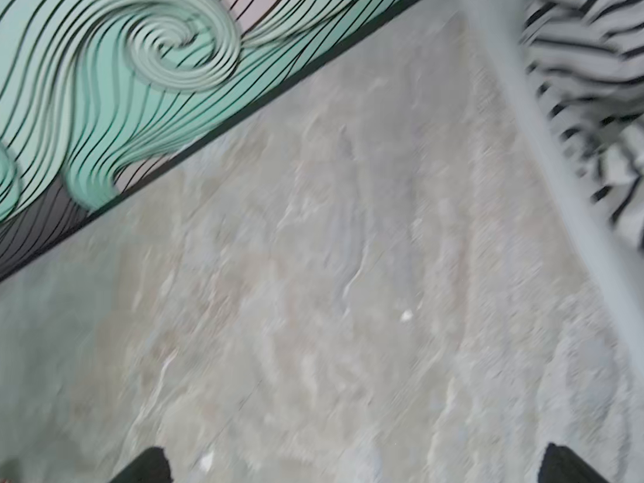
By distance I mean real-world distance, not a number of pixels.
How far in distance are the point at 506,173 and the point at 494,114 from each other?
4.9 cm

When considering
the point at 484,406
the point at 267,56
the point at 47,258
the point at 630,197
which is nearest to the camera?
the point at 630,197

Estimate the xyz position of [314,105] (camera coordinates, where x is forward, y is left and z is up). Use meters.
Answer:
(0.404, 0.006, 0.130)

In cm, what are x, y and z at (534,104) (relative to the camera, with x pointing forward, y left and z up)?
(20.0, -11.3, 6.7)

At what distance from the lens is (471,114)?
0.32 m

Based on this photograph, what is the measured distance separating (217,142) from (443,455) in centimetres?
37.2

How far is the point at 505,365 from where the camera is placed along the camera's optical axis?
284 mm

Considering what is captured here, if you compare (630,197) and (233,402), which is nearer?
(630,197)

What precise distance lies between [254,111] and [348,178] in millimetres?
160

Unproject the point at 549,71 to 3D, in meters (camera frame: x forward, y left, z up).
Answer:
(0.262, -0.157, 0.110)

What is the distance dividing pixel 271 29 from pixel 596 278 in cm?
35.4

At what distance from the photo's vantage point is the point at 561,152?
0.19 metres

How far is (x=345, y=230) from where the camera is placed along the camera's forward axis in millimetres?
364

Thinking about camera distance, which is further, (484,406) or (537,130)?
(484,406)

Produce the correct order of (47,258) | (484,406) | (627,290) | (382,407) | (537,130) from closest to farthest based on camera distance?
(627,290) → (537,130) → (484,406) → (382,407) → (47,258)

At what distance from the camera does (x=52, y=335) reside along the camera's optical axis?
1.810 feet

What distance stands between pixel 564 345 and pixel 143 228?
0.46 metres

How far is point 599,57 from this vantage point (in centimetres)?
24.7

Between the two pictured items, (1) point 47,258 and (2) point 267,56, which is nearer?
(2) point 267,56

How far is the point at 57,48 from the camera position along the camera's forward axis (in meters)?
0.36

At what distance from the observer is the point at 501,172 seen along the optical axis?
0.30 m

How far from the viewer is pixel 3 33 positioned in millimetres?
340

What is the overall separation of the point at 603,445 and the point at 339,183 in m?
0.28
